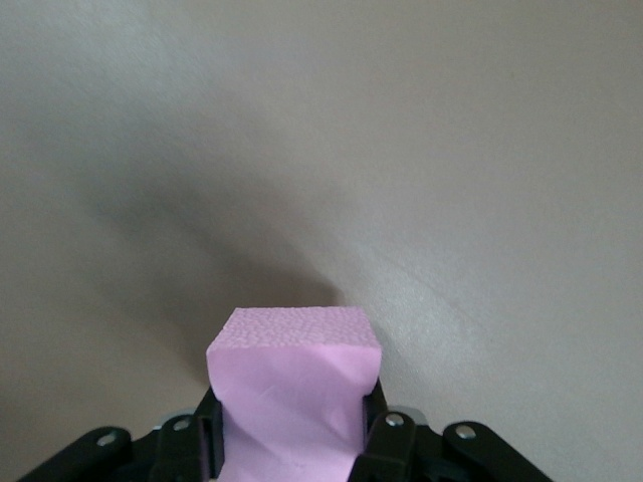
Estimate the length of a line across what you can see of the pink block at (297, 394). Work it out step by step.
True size ≈ 5.1 cm
Edges: (216, 394), (367, 394)
Size in the image = 367 − 216 = 151 px
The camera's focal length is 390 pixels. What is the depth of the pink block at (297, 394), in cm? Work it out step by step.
Distance = focal length × true size / size in the image = 390 × 5.1 / 151 = 13.2 cm
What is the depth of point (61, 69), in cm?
20.2
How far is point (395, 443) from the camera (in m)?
0.10
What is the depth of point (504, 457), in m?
0.10
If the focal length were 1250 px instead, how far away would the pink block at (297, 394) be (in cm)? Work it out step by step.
Distance = focal length × true size / size in the image = 1250 × 5.1 / 151 = 42.2 cm
